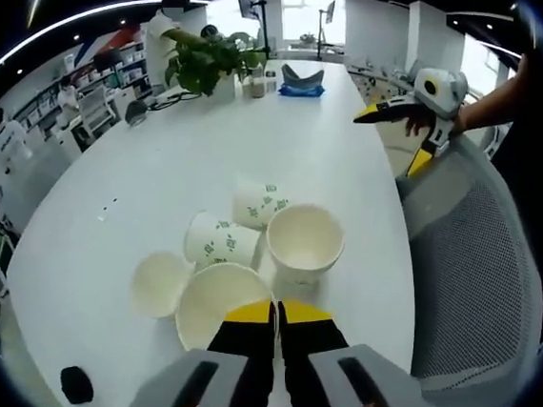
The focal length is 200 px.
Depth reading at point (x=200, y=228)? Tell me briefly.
The depth is 22.7 centimeters.

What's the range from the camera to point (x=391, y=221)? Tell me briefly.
Its depth is about 30.1 centimeters.

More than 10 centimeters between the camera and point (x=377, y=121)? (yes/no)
yes

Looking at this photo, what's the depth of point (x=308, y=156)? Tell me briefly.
About 43.1 centimeters from the camera.

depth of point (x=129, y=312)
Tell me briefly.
Depth: 21.4 centimeters.

